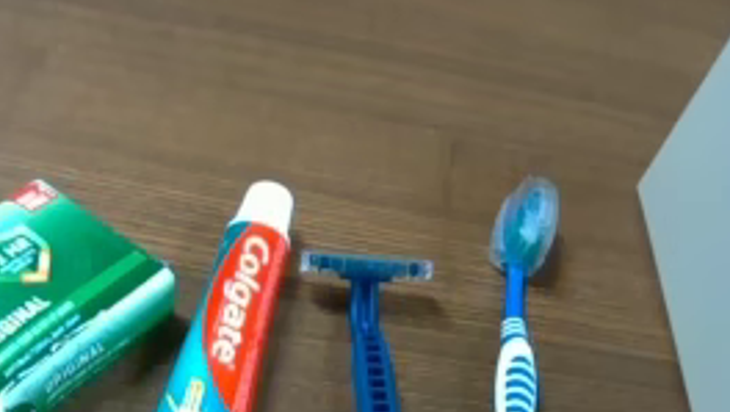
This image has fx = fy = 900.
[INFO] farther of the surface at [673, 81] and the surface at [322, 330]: the surface at [673, 81]
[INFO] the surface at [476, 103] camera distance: 40.6 centimetres
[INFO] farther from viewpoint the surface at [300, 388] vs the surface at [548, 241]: the surface at [548, 241]
